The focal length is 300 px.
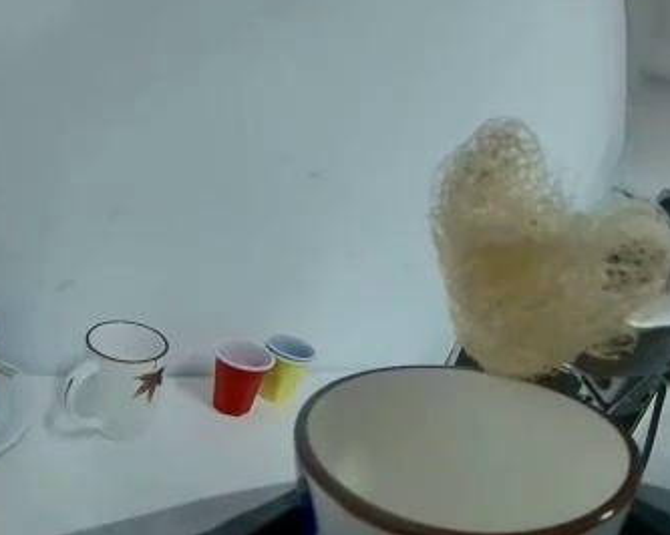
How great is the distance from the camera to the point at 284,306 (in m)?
0.503

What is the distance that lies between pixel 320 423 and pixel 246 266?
37.5cm

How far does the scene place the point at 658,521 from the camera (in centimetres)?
2.9

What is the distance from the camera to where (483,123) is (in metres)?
0.610

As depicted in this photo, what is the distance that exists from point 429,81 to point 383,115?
11.8 cm

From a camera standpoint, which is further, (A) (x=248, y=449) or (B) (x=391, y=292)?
(B) (x=391, y=292)

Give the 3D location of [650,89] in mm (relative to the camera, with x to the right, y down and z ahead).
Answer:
(2529, -1871, 1639)

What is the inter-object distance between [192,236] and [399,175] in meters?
0.341

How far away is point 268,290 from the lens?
1.565ft

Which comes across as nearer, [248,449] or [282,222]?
[248,449]

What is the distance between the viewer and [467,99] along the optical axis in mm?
556

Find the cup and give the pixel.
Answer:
(467,475)

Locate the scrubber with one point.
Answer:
(528, 264)

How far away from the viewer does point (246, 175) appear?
40.5 cm

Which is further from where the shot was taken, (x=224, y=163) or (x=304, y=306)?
(x=304, y=306)

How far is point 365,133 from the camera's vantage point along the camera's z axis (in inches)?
18.66

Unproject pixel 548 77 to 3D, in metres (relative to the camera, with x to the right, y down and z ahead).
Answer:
(0.535, -0.586, 0.679)

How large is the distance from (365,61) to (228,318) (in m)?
0.408

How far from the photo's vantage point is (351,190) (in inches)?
19.66
